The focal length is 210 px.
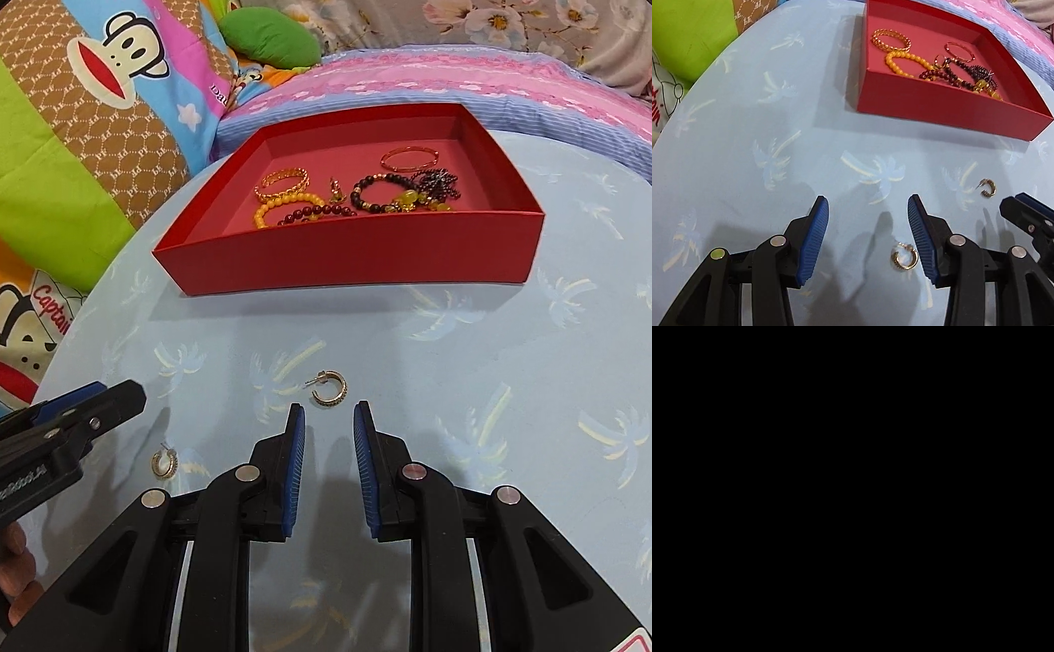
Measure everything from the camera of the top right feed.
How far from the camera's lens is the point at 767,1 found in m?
0.263

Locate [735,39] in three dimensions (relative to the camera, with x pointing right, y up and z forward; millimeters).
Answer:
(-166, 164, 227)

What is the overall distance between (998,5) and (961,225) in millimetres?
1089

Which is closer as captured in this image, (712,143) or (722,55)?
(712,143)

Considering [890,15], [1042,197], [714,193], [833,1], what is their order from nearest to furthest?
[714,193] → [1042,197] → [890,15] → [833,1]

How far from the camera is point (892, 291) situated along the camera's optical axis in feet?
0.410

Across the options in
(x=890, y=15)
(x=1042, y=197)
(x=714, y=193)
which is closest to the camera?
(x=714, y=193)

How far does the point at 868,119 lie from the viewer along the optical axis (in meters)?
0.190

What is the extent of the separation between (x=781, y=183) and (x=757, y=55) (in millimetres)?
168

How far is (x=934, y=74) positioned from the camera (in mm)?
228

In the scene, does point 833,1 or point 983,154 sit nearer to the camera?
point 983,154

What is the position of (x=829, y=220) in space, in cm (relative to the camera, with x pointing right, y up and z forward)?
(-1.6, -4.0, 14.4)

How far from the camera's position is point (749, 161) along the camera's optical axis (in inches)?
6.06

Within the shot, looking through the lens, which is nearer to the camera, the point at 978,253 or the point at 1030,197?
the point at 978,253

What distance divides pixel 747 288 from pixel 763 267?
0.247 feet

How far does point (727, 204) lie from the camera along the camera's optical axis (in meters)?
0.136

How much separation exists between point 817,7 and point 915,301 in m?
0.431

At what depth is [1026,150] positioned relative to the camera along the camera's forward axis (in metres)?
0.207

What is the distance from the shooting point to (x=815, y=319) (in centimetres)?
10.9

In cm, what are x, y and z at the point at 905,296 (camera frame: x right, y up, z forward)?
(3.4, -9.3, 12.4)

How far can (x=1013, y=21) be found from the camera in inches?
20.85

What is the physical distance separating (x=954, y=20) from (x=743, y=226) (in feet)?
1.398

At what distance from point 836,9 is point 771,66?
20.2 centimetres
